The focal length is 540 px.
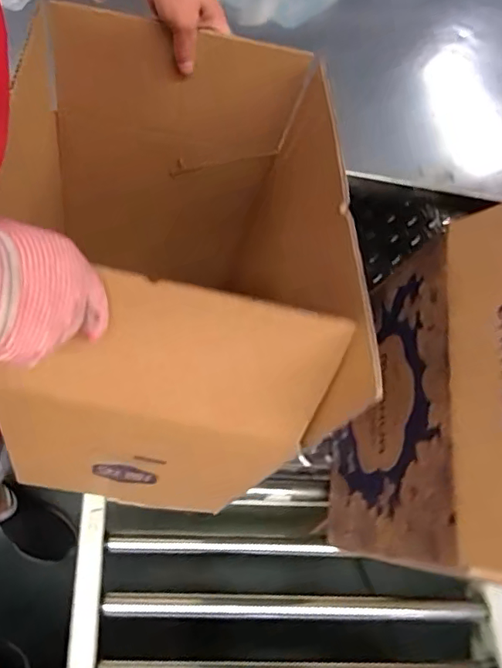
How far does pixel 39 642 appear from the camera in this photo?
117.1cm

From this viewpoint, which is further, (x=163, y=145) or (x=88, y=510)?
(x=88, y=510)

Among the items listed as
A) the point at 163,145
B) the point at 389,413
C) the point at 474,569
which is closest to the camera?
the point at 474,569

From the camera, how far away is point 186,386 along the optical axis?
0.427 meters

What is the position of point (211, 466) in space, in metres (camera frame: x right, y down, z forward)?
(-0.041, 0.124, 0.526)

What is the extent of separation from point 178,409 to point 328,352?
131 millimetres

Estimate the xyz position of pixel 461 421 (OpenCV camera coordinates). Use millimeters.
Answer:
(190, 78, 549)

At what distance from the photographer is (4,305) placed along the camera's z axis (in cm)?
27.9

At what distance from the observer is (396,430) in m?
0.667

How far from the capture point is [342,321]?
1.269 feet

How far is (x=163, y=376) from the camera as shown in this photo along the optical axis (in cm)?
42.0

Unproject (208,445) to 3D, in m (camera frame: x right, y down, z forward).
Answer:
(-0.041, 0.096, 0.482)

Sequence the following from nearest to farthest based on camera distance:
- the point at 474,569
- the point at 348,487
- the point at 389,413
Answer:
the point at 474,569 < the point at 389,413 < the point at 348,487

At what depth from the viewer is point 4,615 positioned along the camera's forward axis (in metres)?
1.178

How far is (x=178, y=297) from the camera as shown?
14.66 inches

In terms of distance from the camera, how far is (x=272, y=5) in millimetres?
829

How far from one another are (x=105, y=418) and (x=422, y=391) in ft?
1.140

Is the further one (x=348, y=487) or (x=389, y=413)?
(x=348, y=487)

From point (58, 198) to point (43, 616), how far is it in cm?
98.0

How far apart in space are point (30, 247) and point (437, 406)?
0.445 metres

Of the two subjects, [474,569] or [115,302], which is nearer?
[115,302]

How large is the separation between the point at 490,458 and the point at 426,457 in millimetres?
77

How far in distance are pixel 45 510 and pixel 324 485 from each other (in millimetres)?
704
